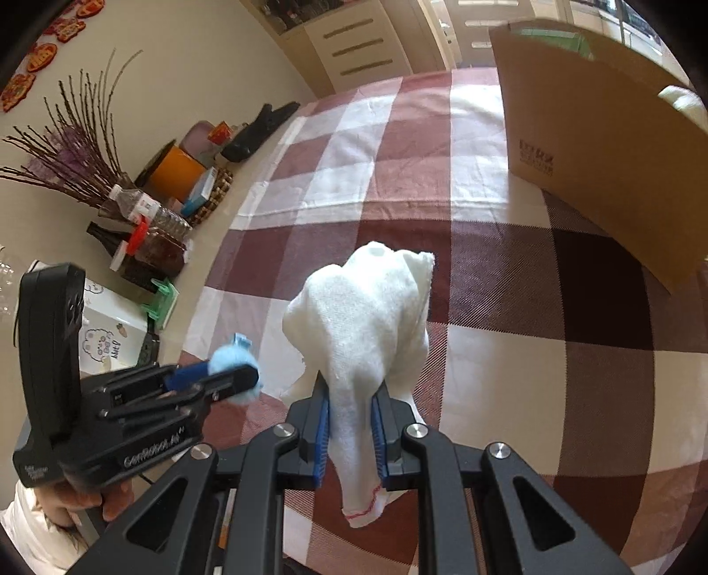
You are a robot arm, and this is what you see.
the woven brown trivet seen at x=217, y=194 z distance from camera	49.8 cm.
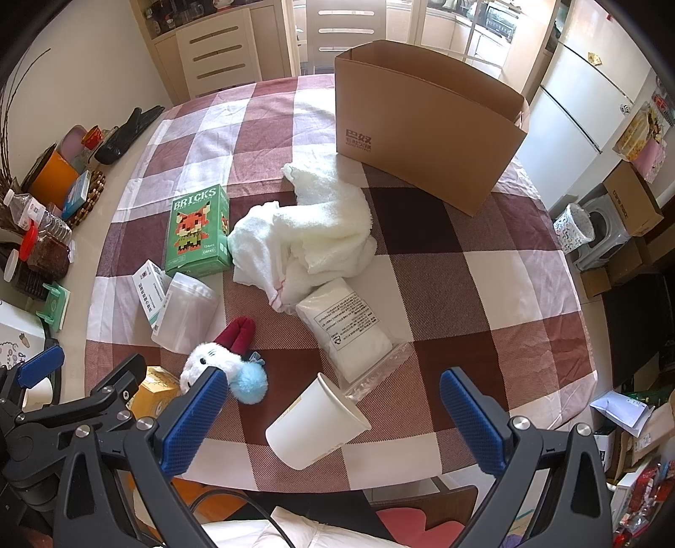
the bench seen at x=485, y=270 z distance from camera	23.9 cm.
